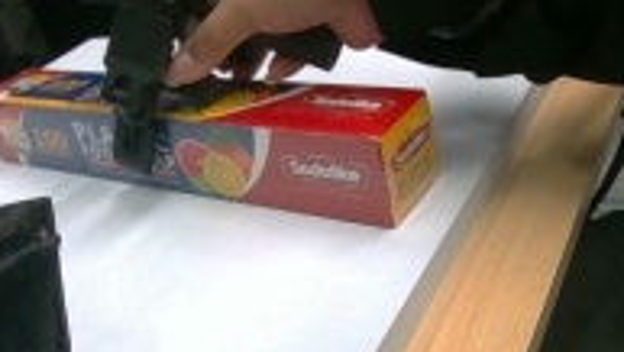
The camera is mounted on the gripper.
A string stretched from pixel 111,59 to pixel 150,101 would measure 3.0 centimeters.
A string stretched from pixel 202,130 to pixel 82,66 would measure 34.4 centimeters.
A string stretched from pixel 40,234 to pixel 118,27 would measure 30.7 centimeters.
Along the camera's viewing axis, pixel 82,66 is 68.4 centimeters out.
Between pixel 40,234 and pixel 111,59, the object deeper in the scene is pixel 111,59.
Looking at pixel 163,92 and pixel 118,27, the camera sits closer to pixel 118,27.
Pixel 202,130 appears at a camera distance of 38.9 centimeters.
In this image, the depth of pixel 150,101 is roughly 39.3 centimeters.
